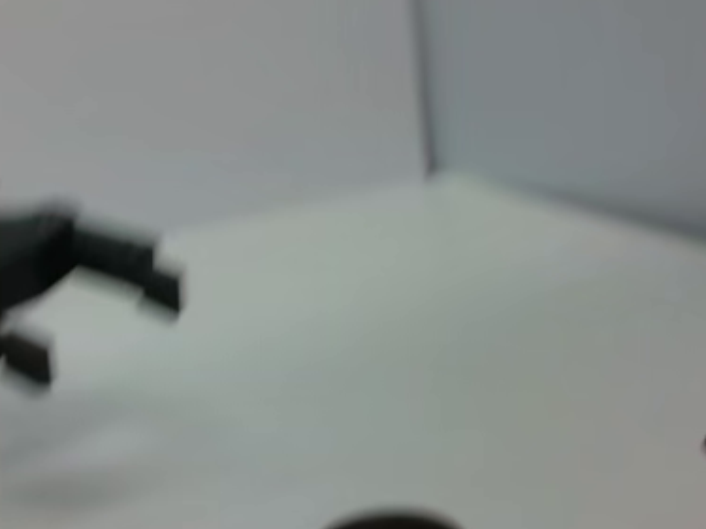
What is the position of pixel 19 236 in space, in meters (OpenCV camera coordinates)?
(-0.136, -0.012, 0.464)

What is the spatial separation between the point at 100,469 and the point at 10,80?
1.338 feet

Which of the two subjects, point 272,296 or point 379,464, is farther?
point 272,296

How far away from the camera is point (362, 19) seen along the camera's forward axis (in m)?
0.923

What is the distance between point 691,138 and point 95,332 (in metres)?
0.387

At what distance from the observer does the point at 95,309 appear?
2.299 ft

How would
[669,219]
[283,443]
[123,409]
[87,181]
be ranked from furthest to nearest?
[87,181], [669,219], [123,409], [283,443]

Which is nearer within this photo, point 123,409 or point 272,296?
point 123,409

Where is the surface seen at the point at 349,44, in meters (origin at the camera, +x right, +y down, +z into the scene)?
(-0.003, -0.177, 0.922)

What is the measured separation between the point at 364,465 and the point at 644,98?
39.0cm

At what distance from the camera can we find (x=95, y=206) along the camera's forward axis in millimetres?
854

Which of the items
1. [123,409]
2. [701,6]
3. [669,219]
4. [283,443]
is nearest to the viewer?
[283,443]

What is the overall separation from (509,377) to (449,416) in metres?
0.050

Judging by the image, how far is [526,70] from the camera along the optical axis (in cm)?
85.3

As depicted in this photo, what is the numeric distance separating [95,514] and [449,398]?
0.172 m

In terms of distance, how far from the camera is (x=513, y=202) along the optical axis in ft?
2.804

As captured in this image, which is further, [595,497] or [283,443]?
[283,443]

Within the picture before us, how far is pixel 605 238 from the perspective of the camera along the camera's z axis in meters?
0.752

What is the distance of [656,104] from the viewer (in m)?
0.748

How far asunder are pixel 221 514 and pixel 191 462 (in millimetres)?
51

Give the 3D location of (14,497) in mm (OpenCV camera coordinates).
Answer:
(-141, 97, 467)

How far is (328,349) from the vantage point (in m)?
0.600

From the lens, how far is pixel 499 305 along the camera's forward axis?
643 millimetres
